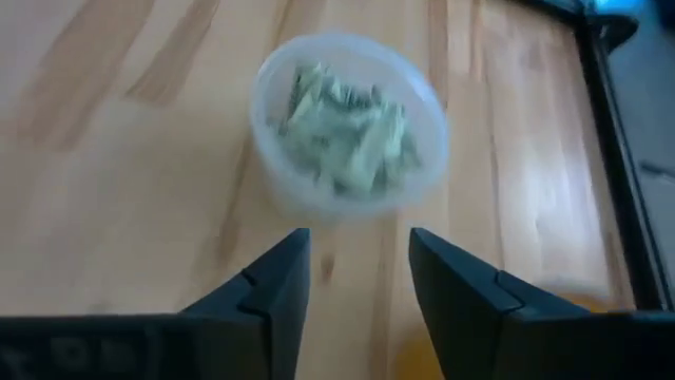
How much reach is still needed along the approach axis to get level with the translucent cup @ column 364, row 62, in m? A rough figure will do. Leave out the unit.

0.12

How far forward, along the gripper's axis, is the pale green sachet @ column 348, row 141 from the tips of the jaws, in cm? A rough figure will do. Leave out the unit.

7

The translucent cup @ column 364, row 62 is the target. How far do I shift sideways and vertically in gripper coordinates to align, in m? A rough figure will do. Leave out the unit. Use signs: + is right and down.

[0.01, -0.05]

